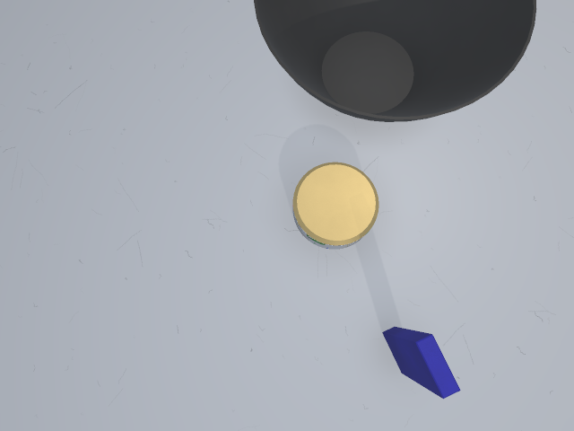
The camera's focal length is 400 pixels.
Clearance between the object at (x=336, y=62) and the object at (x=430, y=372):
163 millimeters
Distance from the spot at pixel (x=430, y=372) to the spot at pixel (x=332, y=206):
171 millimeters
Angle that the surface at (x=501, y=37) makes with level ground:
65°
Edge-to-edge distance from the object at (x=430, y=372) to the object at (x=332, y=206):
90 millimeters
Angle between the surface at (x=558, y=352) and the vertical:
90°
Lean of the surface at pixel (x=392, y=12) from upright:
31°
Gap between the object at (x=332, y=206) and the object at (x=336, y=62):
46 millimeters
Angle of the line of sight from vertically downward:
13°
